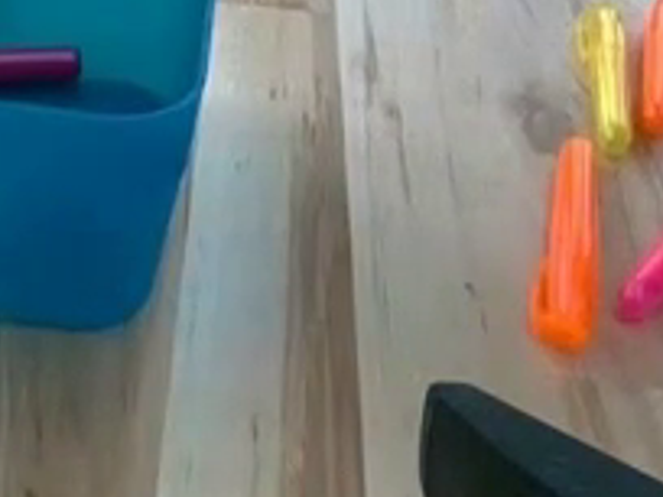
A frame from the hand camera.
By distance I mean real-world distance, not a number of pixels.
### How far are point (x=102, y=190) and point (x=79, y=86) from each other? A rough figure will do.
Approximately 120 millimetres

### How far are point (x=609, y=306) and point (x=281, y=449) from each other? A rough figure will do.
Approximately 105 millimetres

### How far are point (x=375, y=92) and point (x=180, y=216) from each other? A rough figure will do.
Approximately 95 millimetres

### camera to point (x=609, y=306) distance pls
A rough figure will do.
Approximately 294 millimetres

### Quick sanity check: point (x=180, y=216) more than 600 millimetres out from the camera?
Nope

### What's the depth of point (x=102, y=190) in this frame? A rough figure will do.
Approximately 219 millimetres

### What's the distance from my viewpoint to point (x=199, y=225)? A rough figure will do.
Approximately 290 millimetres

### Out of point (x=79, y=86) and point (x=281, y=449), which is closer in?
Point (x=281, y=449)

